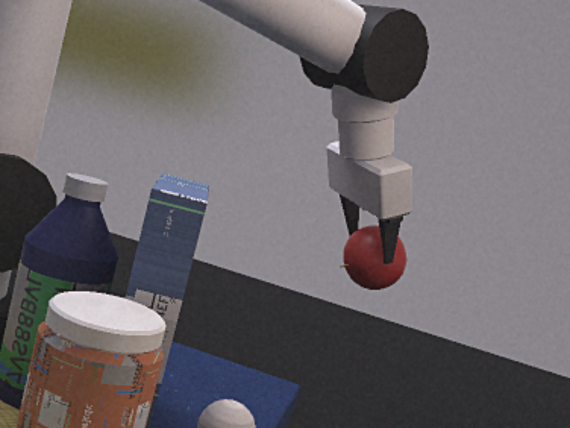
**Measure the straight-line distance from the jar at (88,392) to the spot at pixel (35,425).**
0.042 metres

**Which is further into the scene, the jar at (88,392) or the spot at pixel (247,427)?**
The spot at pixel (247,427)

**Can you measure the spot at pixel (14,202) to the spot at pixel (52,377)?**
0.224 metres

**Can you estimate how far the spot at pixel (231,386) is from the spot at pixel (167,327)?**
0.206 metres

